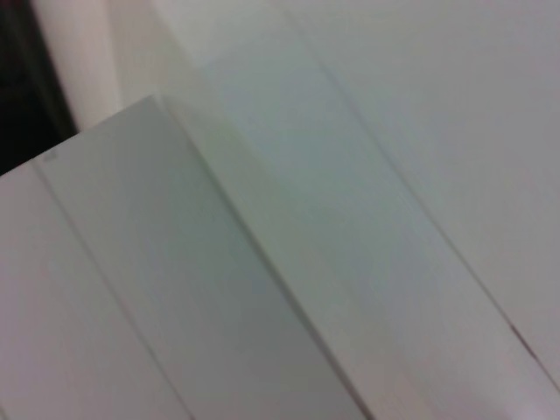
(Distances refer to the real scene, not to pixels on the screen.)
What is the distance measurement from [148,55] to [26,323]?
73.8 cm

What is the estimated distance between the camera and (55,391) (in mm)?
1326

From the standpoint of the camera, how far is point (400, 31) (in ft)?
1.73

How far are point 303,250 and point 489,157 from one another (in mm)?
631

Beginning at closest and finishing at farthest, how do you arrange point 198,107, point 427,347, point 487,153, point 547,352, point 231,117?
point 487,153, point 547,352, point 427,347, point 231,117, point 198,107

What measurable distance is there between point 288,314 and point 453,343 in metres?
0.68

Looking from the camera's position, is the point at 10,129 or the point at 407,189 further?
the point at 10,129

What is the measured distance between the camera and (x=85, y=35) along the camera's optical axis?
1804 millimetres

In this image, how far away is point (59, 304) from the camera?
1363 mm

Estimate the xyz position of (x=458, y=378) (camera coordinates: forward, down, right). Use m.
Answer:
(0.809, 0.252, 0.262)

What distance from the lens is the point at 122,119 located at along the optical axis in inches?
57.47

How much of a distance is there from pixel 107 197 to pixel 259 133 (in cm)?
64.1

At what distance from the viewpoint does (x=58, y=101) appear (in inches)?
122.92

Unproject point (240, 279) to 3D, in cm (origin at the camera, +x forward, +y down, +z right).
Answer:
(140.9, 18.0, -12.2)

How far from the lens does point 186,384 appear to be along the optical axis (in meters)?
1.36

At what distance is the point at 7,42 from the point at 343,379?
8.308 feet

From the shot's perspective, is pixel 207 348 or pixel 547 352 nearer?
pixel 547 352

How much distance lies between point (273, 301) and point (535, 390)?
2.685ft

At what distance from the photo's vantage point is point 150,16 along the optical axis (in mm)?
1167

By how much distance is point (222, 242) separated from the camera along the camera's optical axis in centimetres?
142.3

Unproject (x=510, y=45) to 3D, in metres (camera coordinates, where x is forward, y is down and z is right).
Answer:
(0.434, -0.135, 0.182)

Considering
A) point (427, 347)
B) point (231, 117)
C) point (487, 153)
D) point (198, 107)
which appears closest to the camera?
point (487, 153)

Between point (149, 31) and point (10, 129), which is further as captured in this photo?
point (10, 129)
